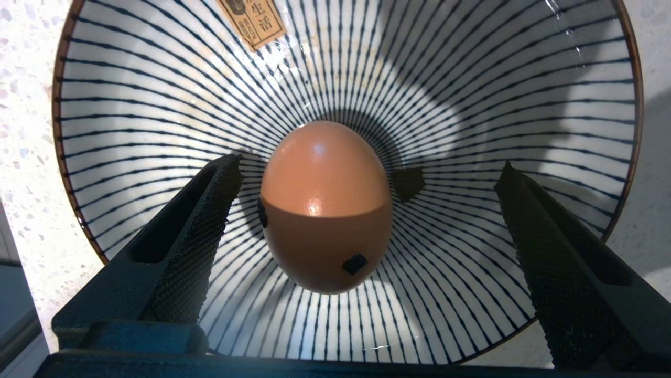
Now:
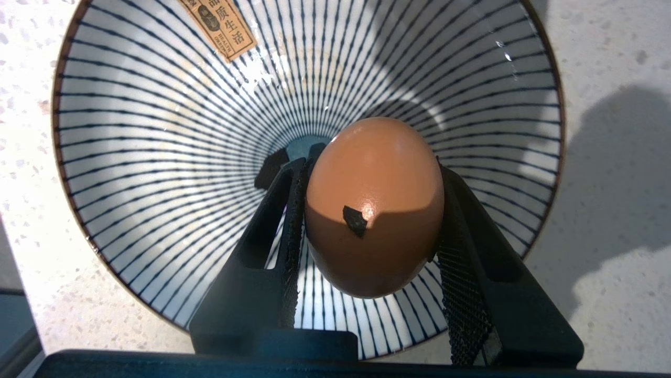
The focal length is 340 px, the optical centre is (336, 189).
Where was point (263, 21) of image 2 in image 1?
[295, 5]
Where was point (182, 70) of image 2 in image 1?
[200, 57]
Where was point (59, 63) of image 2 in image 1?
[61, 45]
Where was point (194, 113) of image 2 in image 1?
[212, 106]
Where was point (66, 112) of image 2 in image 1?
[69, 100]
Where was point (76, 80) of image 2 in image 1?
[81, 64]
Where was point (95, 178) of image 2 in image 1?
[99, 174]
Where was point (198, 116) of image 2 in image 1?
[216, 110]
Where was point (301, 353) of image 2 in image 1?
on the gripper
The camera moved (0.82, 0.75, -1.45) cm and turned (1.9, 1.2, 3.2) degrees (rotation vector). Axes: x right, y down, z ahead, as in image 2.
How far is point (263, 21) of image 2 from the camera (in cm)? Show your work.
Match in image 1: (295, 5)
Lens distortion: small
Without the rotation = (295, 5) rotated by (-1.9, -1.2, -3.2) degrees = (279, 22)
Parallax in x = 279 − 263 = 16 px
Pixels from centre = 279 − 336 = -57 px
Depth = (focal length × move right − pixels from centre × move ahead) / parallax = (340 × 0.82 − (-57) × (-1.45)) / 16 = (278.8 − 82.65) / 16 = 196.15 / 16 = 12.3 cm
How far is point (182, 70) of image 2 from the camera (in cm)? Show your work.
Match in image 1: (200, 57)
Lens distortion: small
Without the rotation = (200, 57) rotated by (-1.9, -1.2, -3.2) degrees = (186, 77)
Parallax in y = 77 − 70 = 7 px, too small to triangulate
Depth by eye ≈ 12.9 cm
